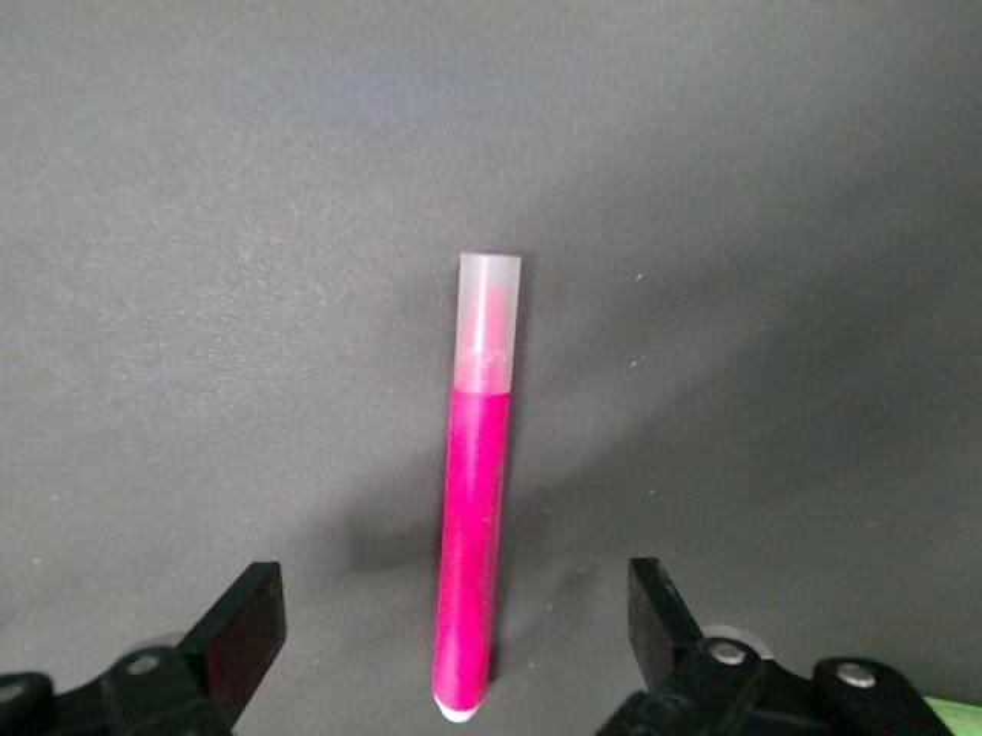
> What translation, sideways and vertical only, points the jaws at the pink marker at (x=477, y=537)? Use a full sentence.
In its own frame, the gripper should go toward the pink marker at (x=477, y=537) by 0.5 cm right and 1.8 cm up.
